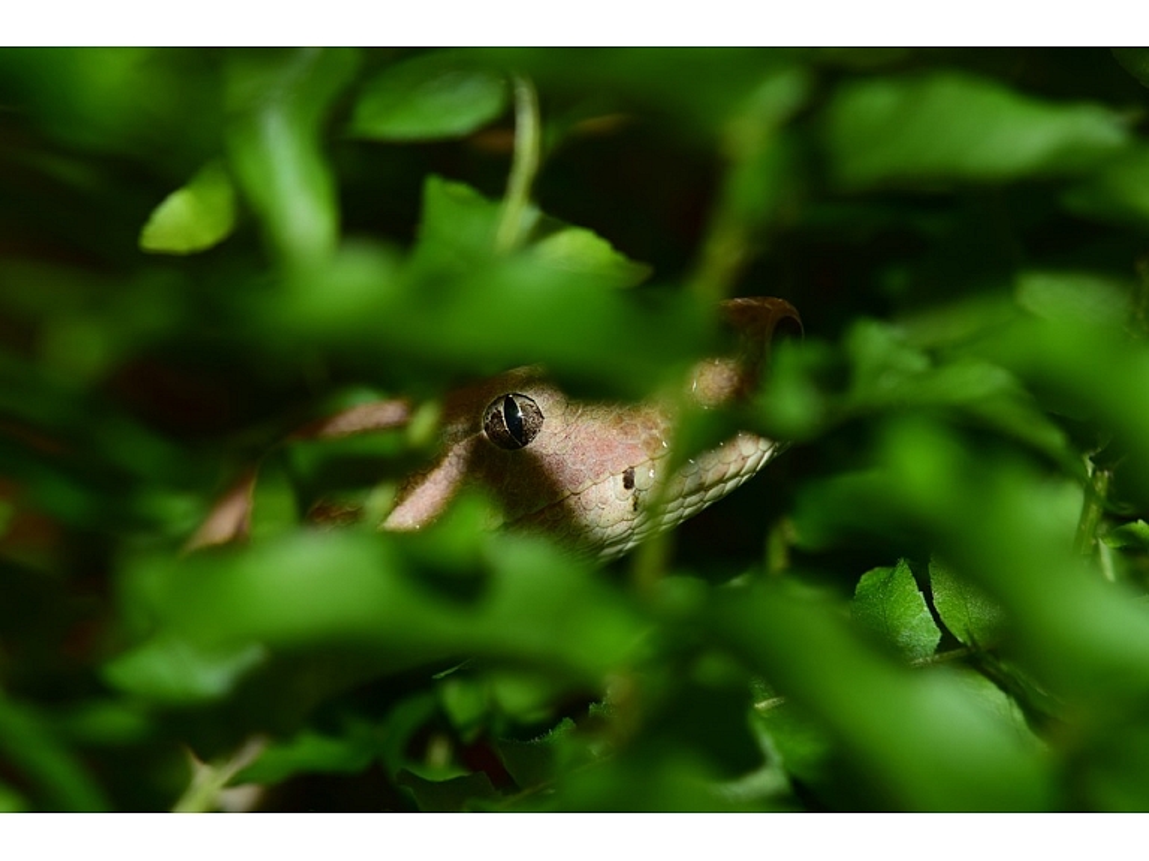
Camera-wise, the green leaf at [961, 132] or the blurred green leaf at [886, 712], which is closer? Answer: the blurred green leaf
Camera-wise, the point at [835, 692] or the sunlit leaf at [896, 611], which is closer? Answer: the point at [835, 692]
Camera-wise, the out-of-focus leaf at [388, 605] or the plant stem at [521, 165], which is closer? Answer: the out-of-focus leaf
Camera-wise, the point at [53, 604] or the point at [771, 169], which is closer? Answer: the point at [771, 169]
Camera-to-point at [768, 123] range? (Unit: inches) Roughly is fine. Spell it out. Answer: five inches
